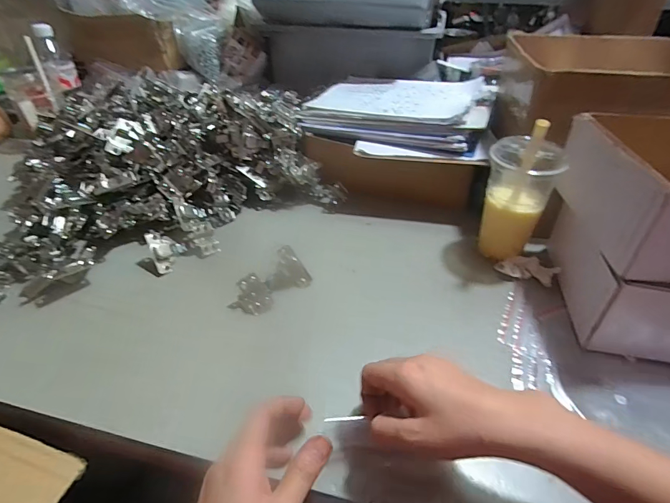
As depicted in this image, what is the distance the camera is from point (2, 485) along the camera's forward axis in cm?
34.0

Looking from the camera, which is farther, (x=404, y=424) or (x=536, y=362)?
(x=536, y=362)

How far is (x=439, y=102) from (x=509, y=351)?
1.454ft

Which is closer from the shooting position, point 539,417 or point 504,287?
point 539,417

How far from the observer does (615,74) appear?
18.66 inches

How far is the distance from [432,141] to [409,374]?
40.6cm

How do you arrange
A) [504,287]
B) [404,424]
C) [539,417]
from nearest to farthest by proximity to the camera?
[539,417] → [404,424] → [504,287]

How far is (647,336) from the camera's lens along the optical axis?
0.418m

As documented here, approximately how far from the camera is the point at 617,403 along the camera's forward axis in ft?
1.308

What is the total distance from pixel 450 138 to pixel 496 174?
0.111m

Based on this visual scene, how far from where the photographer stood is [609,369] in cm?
43.5

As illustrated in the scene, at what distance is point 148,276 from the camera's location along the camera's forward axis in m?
0.545

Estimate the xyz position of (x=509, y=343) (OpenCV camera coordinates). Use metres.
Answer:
(0.203, 0.107, 0.460)

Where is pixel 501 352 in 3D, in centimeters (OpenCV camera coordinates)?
(19.0, 11.5, 45.0)

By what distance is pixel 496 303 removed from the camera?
0.508 meters

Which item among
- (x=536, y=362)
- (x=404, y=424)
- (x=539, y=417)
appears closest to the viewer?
(x=539, y=417)

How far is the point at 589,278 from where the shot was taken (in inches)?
17.80

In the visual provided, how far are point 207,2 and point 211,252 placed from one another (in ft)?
2.142

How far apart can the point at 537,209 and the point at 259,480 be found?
1.470 ft

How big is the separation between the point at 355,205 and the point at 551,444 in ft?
1.750

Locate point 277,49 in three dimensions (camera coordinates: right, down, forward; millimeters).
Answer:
(-126, -444, 866)

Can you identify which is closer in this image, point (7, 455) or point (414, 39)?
point (7, 455)

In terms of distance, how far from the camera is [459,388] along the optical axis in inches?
11.56
